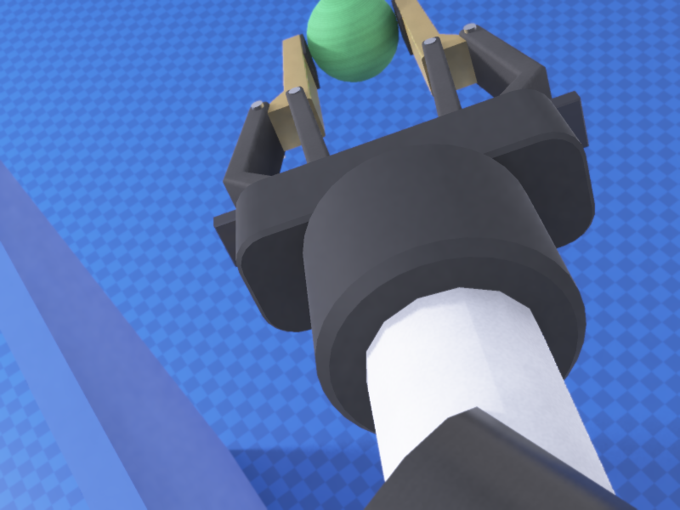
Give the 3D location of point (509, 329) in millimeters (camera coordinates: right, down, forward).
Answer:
(36, 16, 175)

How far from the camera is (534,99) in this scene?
0.774 feet

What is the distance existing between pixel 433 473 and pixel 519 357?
4.3 centimetres

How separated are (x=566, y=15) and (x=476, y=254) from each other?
5.951ft

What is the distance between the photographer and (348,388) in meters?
0.198

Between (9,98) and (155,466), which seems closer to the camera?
(155,466)

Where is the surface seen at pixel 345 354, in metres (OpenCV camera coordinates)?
(0.001, 0.023, 0.192)

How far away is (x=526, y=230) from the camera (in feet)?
0.623

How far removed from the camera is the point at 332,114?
1.812 m

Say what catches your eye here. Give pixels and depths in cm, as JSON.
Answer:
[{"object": "ball", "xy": [353, 37], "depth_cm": 34.1}]

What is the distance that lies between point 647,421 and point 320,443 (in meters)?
0.521

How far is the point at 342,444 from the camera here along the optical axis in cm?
137.5

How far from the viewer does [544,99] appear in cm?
23.8

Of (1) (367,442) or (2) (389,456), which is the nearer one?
(2) (389,456)

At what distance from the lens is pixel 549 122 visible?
22.5 cm

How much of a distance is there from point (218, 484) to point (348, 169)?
570 mm

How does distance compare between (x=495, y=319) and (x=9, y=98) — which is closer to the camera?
(x=495, y=319)

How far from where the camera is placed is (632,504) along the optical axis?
4.048 ft
